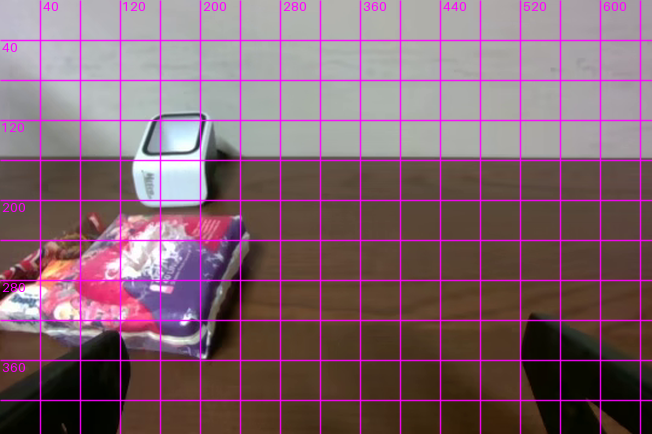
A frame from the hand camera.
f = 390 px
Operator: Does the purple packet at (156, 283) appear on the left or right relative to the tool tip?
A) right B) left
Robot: B
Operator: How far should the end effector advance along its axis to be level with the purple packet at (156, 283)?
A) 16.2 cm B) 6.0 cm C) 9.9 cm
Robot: A
